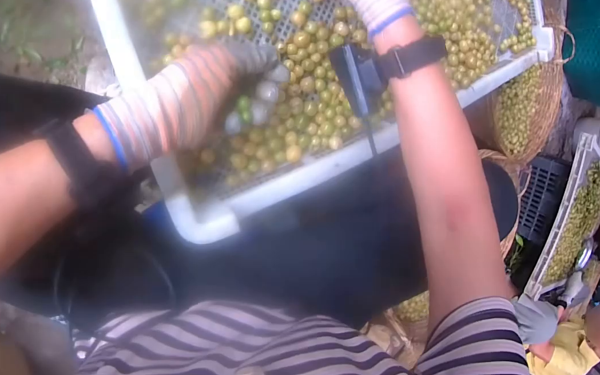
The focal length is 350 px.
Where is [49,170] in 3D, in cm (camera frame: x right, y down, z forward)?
(-15.0, -0.7, 17.5)

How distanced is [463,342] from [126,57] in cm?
37.2

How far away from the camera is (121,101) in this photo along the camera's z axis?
208mm

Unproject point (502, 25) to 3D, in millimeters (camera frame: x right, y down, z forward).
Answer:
(420, -281, 556)

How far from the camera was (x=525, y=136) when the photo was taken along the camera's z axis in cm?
91.5

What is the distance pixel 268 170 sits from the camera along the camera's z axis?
393 mm

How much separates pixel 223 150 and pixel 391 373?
268mm

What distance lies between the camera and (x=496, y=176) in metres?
0.420

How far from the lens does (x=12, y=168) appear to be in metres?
0.160

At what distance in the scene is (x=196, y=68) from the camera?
22.9cm

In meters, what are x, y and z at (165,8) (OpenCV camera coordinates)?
(-0.125, -0.174, 0.292)

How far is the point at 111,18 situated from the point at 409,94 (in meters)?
0.274

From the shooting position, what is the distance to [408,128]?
31.2 cm

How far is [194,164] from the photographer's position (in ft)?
1.160

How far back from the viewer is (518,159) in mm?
867
